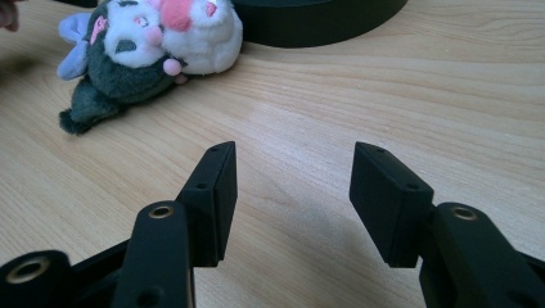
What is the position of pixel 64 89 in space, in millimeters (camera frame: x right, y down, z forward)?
(-164, -51, 220)

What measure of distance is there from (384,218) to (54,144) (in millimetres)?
210

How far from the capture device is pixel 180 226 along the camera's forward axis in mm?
63

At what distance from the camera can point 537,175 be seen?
4.56 inches

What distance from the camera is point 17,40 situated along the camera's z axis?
28.4cm

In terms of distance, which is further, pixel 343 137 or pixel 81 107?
pixel 81 107

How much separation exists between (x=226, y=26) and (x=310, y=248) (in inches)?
5.16

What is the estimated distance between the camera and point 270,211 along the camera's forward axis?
131 mm

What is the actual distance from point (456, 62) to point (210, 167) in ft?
0.503

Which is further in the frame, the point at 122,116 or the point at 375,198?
the point at 122,116

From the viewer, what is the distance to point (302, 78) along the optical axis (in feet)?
0.567

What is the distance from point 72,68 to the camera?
178 millimetres

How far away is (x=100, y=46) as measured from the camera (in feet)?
0.541

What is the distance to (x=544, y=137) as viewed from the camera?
124 millimetres

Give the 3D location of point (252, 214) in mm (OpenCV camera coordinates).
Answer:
(-9, 29, 132)

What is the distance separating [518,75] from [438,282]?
0.462 ft

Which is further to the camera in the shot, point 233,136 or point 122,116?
point 122,116

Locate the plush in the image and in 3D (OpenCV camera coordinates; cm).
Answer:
[147,44], at (-7.2, -6.4, 16.1)
